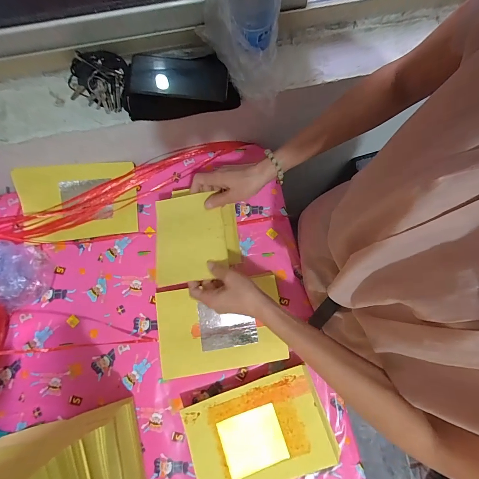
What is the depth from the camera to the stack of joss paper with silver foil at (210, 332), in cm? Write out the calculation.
Opposite edges: (157, 323), (278, 302)
Physical span parallel to the image plane ~ 23.9 cm
Span in pixels = sqrt((278 - 157)**2 + (323 - 302)**2) = 123 px
Focal length ~ 280 px
Depth = focal length * physical span / span in pixels = 280 * 23.9 / 123 = 54.4 cm
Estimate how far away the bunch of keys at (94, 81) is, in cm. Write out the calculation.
Opposite edges: (107, 51), (107, 113)
Physical span parallel to the image plane ~ 10.8 cm
Span in pixels = 113 - 51 = 62 px
Depth = focal length * physical span / span in pixels = 280 * 10.8 / 62 = 48.8 cm
